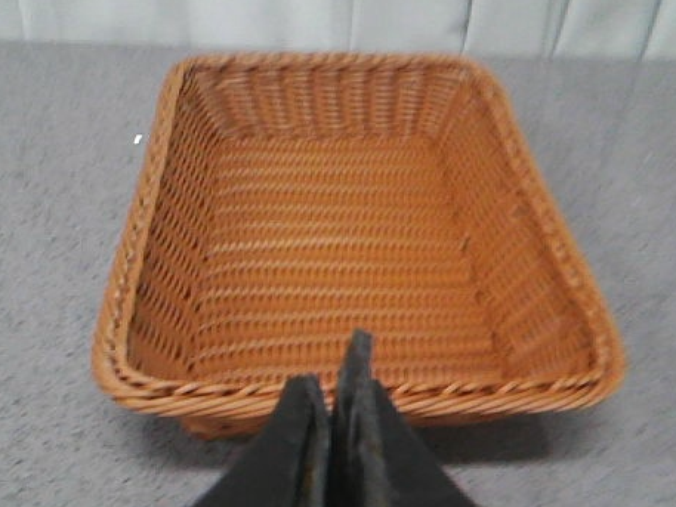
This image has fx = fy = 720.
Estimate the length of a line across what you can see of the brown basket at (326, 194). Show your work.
True size ≈ 24.4 cm
Edges: (119, 250), (565, 228)
Size in pixels = sqrt((565 - 119)^2 + (250 - 228)^2) = 447 px
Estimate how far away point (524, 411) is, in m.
0.319
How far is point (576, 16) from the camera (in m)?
0.722
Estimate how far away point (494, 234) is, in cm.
45.0
